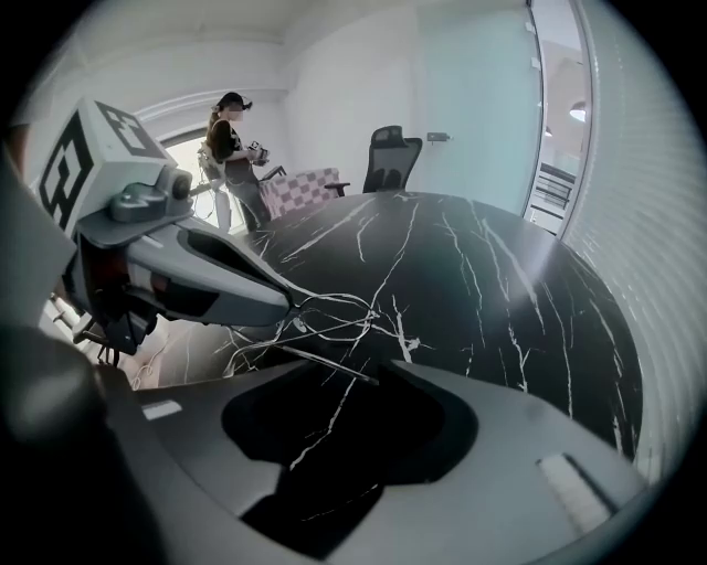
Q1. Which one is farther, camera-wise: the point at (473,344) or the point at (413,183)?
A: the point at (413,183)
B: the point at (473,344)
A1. A

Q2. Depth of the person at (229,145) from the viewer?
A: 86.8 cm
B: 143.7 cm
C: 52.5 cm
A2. A

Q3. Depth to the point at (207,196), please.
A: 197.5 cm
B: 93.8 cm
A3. A

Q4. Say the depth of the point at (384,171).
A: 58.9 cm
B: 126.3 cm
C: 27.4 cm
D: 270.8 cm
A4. B

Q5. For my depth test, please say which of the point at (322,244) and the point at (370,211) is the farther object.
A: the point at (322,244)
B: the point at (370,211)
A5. B

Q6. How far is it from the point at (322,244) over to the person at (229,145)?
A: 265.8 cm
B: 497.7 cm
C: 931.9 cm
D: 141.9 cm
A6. D

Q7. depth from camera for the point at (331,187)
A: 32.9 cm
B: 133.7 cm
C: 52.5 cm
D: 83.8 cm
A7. B

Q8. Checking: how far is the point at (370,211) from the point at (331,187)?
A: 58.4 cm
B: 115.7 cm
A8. B

